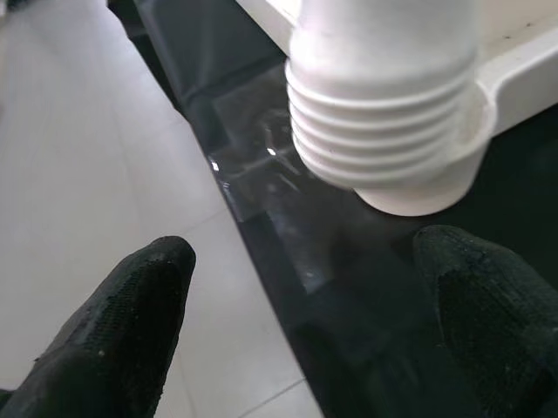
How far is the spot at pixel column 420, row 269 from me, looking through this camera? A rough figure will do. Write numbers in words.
Ten centimetres

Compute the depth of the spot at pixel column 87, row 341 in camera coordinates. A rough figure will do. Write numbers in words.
Six centimetres

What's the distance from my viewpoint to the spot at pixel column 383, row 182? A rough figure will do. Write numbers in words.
Eleven centimetres

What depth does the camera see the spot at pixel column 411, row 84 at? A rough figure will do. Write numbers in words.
Nine centimetres

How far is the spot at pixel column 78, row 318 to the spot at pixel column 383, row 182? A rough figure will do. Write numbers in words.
Nine centimetres

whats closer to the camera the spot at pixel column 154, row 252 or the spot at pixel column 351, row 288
The spot at pixel column 154, row 252

